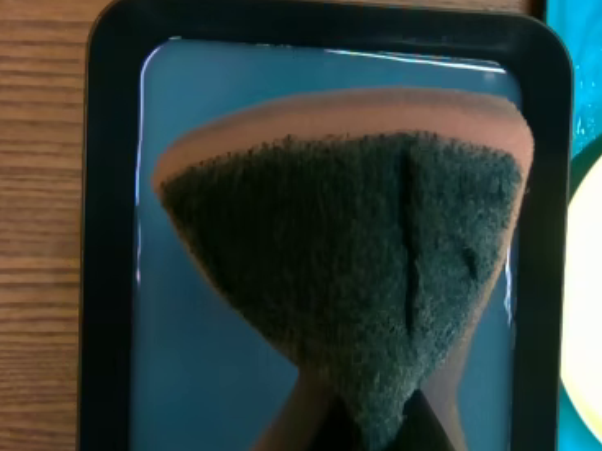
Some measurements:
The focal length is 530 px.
For my depth test, please say which of the spot at pixel (200, 13) and the spot at pixel (326, 142) is the farther object. Answer: the spot at pixel (200, 13)
Could you estimate how far the spot at pixel (244, 165) is from the camera? Answer: 8.2 cm
I need to know: is the spot at pixel (535, 442) over 52 cm from the camera? Answer: no
